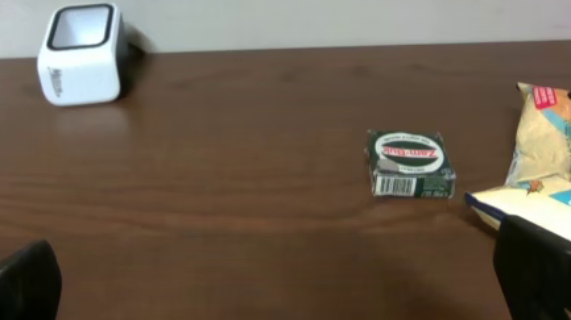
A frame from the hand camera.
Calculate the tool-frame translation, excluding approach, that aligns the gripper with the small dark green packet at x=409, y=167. You'd move 11.5 cm to the right and 11.2 cm down.
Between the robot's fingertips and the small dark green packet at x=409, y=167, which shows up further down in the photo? The robot's fingertips are further down in the photo.
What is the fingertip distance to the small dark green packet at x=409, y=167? 27.4 cm from the fingertips.
